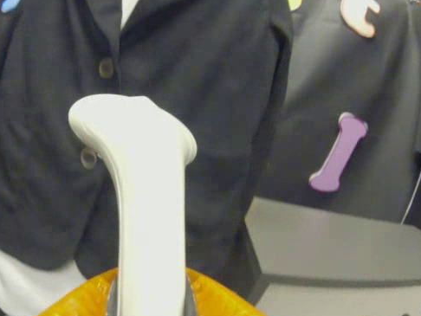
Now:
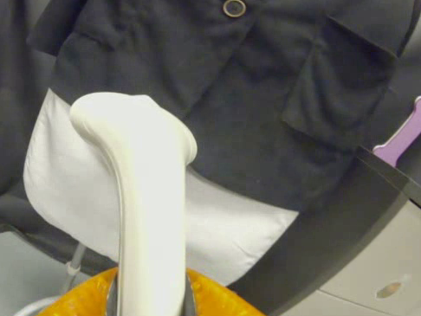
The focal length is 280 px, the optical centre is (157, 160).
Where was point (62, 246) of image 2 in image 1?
out of view
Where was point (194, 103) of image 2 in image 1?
[83, 246]
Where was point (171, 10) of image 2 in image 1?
[44, 168]
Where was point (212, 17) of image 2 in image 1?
[77, 169]
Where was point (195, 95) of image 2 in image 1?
[82, 240]
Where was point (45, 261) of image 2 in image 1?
out of view
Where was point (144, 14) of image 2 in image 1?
[26, 174]
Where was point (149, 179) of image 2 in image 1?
moved
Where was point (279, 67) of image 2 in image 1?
hidden
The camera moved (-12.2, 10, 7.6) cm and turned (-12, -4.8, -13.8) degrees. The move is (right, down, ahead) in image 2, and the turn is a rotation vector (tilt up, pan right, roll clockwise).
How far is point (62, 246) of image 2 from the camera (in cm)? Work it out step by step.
Match in image 1: out of view, so can't triangulate
Depth ≈ 120.7 cm
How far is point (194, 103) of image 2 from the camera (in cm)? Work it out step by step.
Match in image 1: (83, 246)
Lens distortion: too large to triangulate
Depth ≈ 28.2 cm
